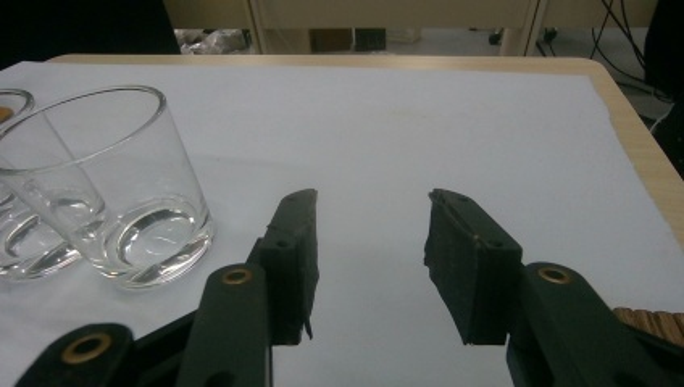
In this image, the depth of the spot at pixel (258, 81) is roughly 0.37 metres.
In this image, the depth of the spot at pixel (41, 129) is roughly 0.17 metres.
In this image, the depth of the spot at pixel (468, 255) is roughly 0.08 metres.
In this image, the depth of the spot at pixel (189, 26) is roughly 1.76 metres.
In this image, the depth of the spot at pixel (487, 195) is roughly 0.22 metres.
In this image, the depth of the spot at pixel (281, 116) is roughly 0.31 metres.
